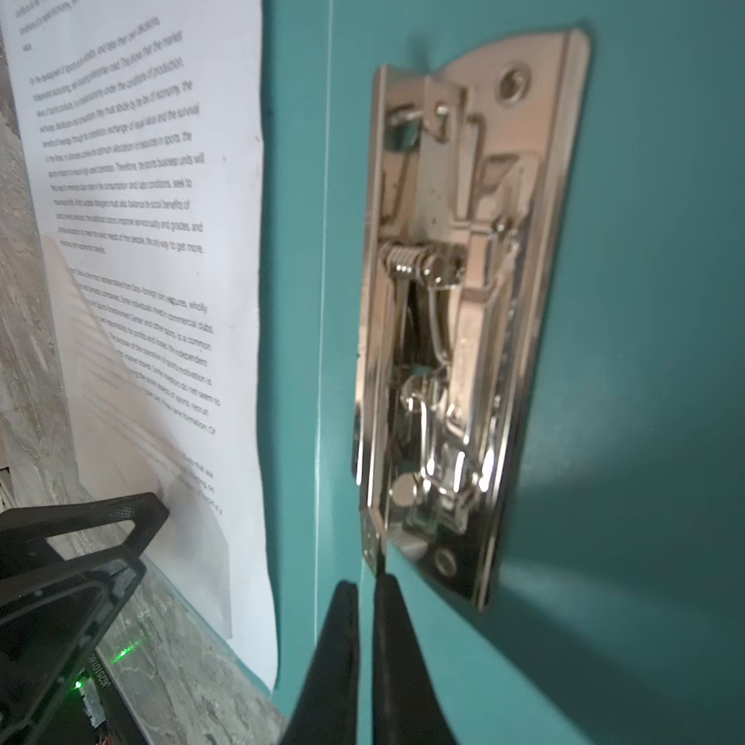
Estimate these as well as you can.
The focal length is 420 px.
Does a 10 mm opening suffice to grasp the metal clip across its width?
no
